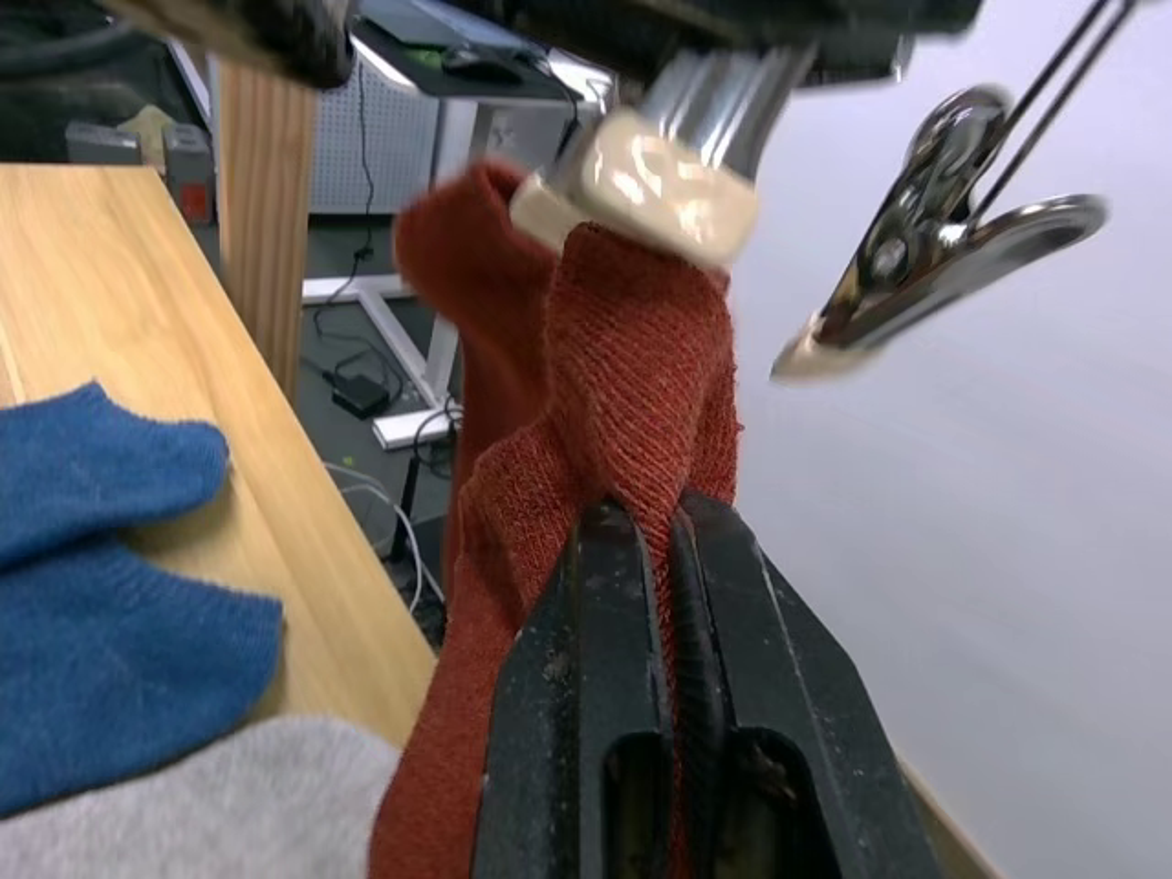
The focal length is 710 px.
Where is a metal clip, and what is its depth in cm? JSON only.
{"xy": [929, 255], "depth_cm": 15.4}
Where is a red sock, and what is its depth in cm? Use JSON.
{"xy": [599, 348], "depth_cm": 9.6}
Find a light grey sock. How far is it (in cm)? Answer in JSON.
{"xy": [279, 801], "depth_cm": 22.4}
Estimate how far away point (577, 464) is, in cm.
9.7
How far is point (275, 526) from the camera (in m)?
0.308
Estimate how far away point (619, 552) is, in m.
0.077
